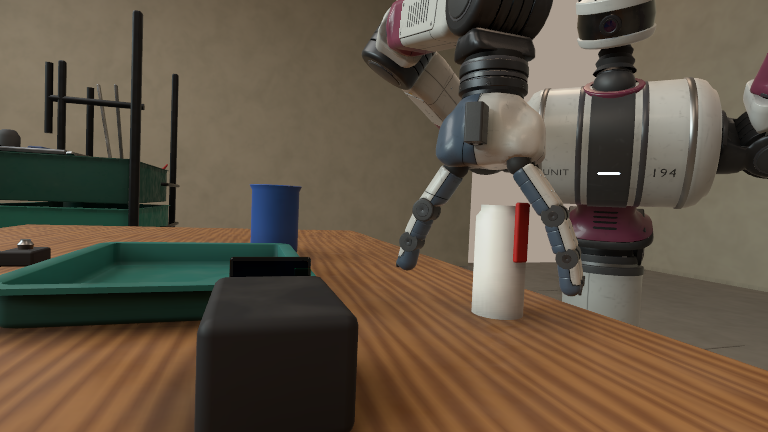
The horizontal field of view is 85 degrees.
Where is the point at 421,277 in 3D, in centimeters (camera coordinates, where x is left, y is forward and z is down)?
(-4.7, 53.6, 7.8)

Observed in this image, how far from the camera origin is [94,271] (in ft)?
1.475

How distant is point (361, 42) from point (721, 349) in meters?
4.909

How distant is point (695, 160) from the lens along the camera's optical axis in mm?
678

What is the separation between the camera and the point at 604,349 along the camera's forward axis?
28.8 centimetres

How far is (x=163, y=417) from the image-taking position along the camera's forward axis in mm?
178

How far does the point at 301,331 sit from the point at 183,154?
5.412 meters

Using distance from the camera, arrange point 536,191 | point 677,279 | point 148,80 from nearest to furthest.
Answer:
point 536,191, point 148,80, point 677,279

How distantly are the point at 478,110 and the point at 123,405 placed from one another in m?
0.285

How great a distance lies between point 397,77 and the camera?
0.650 m

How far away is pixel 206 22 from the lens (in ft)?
16.380

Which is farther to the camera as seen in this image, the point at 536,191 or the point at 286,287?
the point at 536,191

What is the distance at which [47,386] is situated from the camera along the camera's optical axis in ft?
0.659

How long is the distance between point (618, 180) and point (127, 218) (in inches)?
67.70

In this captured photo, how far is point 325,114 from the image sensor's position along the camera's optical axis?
546.9 cm

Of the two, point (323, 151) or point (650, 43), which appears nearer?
point (323, 151)

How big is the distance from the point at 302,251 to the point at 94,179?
135.9cm

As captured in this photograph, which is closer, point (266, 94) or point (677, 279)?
point (266, 94)

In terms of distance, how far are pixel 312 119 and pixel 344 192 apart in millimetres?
1020

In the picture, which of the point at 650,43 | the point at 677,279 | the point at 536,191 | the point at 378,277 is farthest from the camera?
the point at 650,43

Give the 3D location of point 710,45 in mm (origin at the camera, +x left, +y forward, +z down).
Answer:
(-4448, 5767, -2323)

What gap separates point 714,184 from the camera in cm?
566.5

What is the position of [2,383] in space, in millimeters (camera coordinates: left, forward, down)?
(182, 202, 80)
